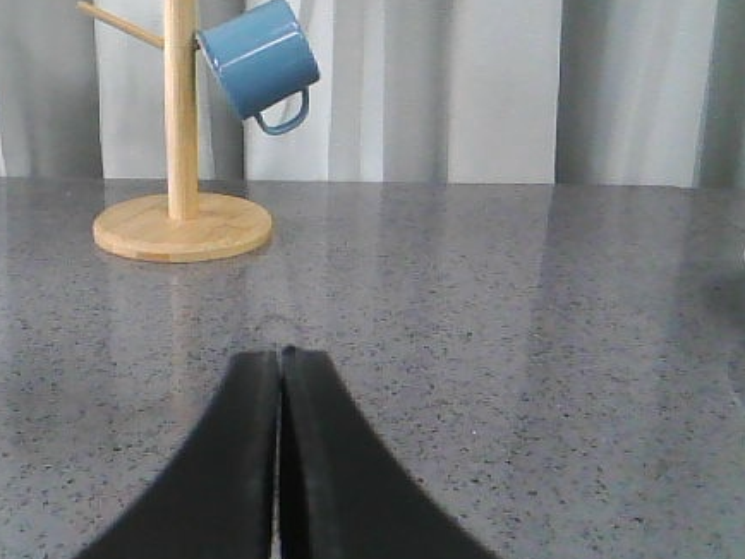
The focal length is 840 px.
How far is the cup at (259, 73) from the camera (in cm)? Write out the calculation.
Actual span: about 6.5 cm
Endpoints: (225, 90), (310, 48)
Apparent span = sqrt((310 - 225)^2 + (90 - 48)^2) = 95 px
Distance = focal length * actual span / apparent span = 840 * 6.5 / 95 = 57.5 cm
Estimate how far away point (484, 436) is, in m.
0.37
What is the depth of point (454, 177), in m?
0.77
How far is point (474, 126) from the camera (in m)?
0.76
